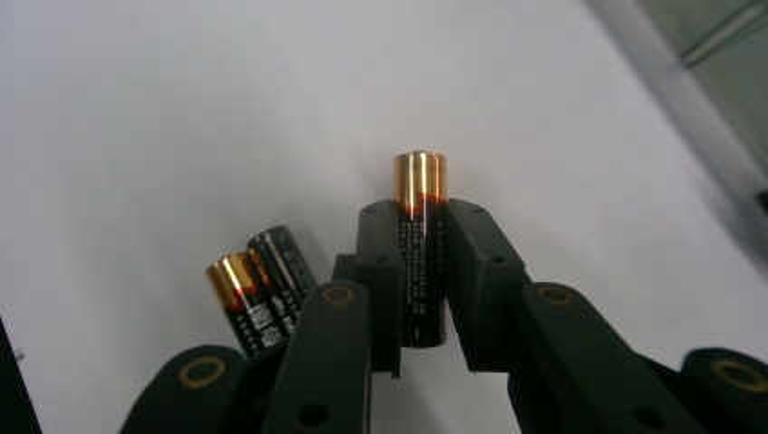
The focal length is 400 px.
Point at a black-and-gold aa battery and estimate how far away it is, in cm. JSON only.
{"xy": [419, 167], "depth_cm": 9.6}
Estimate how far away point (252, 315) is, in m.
0.11
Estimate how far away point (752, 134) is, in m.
0.12
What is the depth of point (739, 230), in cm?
12.2
